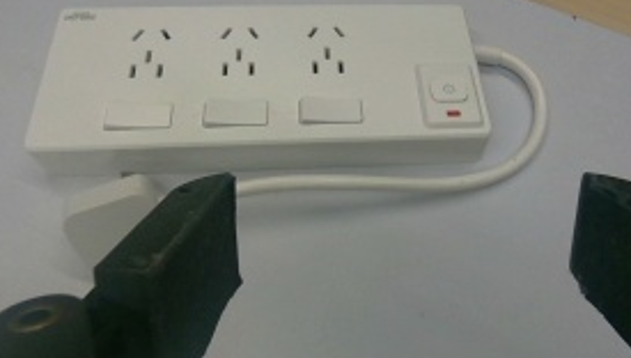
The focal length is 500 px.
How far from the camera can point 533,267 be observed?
22.0cm

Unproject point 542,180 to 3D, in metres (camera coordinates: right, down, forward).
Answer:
(0.115, 0.001, 0.243)

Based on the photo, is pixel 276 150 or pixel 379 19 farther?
pixel 379 19

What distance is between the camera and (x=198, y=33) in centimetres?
26.3

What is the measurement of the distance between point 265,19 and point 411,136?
103 millimetres

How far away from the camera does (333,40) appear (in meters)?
0.26

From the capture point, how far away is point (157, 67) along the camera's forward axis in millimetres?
252

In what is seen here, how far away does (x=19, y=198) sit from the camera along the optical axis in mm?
246

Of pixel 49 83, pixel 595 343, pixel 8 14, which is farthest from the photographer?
pixel 8 14

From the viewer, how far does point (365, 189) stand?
0.769 feet

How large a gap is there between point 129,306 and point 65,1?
0.29 metres

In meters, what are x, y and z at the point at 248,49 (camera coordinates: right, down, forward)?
(-0.033, -0.066, 0.258)

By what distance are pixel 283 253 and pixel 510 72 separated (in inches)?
6.59

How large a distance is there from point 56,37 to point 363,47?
155mm

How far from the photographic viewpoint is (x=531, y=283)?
21.7 cm

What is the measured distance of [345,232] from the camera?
230mm

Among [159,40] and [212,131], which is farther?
[159,40]

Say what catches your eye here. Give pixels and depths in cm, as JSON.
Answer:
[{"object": "strip", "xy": [258, 81], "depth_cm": 24.8}, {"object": "plug", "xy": [102, 212], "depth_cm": 20.1}]
